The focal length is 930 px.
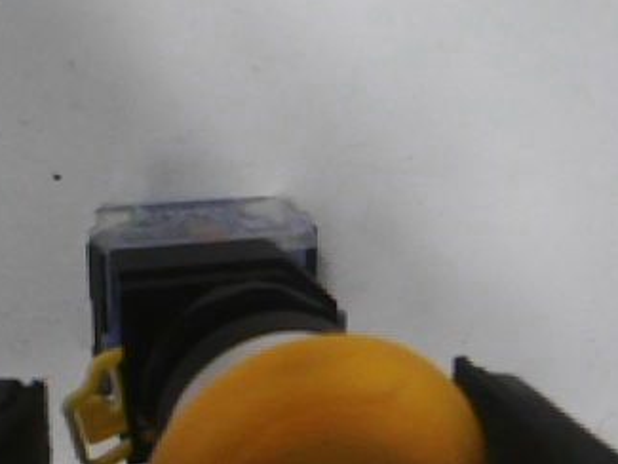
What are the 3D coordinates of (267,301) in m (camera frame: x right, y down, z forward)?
(-0.006, 0.009, 0.127)

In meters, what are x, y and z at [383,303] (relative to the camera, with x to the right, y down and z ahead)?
(0.014, 0.014, 0.180)

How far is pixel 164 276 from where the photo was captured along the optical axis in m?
0.13

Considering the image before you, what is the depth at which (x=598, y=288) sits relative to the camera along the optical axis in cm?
19.5

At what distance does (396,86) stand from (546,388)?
74 mm

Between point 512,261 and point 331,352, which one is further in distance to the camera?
point 512,261

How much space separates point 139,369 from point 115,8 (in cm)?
6.0

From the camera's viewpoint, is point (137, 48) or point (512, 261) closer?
point (137, 48)

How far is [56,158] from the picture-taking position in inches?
6.01

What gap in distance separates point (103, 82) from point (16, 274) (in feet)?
0.12

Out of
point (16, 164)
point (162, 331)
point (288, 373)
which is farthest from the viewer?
point (16, 164)

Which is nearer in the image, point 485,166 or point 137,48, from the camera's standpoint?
point 137,48

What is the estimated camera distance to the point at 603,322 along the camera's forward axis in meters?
0.20

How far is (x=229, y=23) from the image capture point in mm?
156

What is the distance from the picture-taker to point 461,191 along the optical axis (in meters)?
0.18

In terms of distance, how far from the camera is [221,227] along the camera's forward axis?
0.488 feet

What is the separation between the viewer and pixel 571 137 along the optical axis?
18.3 cm

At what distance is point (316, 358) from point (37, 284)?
0.08 metres

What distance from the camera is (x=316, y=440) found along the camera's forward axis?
94 millimetres

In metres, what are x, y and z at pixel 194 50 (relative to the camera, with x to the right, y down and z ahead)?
(-0.019, -0.030, 0.155)

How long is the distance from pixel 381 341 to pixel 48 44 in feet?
0.26

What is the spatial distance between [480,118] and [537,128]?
12 millimetres

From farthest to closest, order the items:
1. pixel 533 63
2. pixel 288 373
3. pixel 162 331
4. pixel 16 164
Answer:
pixel 533 63 → pixel 16 164 → pixel 162 331 → pixel 288 373
